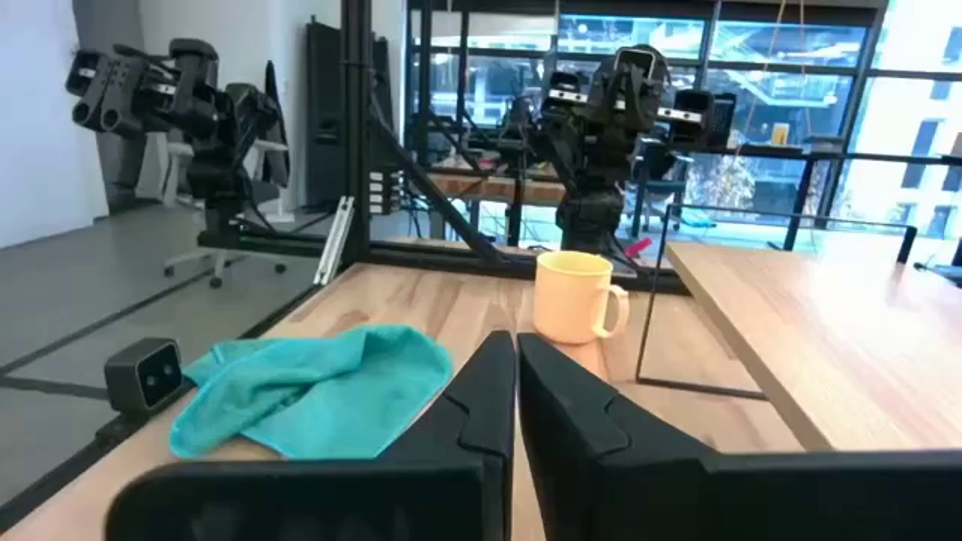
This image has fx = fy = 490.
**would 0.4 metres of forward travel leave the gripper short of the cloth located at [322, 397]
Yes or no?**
No

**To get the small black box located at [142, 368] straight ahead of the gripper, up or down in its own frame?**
down

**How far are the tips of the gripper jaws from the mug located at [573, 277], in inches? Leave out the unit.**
17.1

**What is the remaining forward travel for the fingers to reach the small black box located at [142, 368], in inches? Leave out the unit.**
8.8

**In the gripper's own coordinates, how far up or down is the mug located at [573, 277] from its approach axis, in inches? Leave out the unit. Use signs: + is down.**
+5.6

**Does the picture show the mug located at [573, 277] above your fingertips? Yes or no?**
Yes

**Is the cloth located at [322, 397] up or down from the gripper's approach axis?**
down

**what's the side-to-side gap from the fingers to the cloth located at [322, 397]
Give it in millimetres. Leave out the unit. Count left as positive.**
+142

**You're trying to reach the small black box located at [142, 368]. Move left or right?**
left

